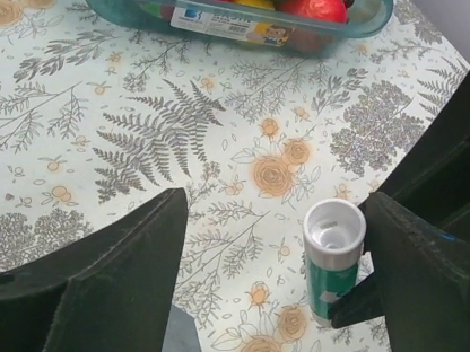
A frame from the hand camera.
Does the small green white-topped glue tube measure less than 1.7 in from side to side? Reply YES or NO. YES.
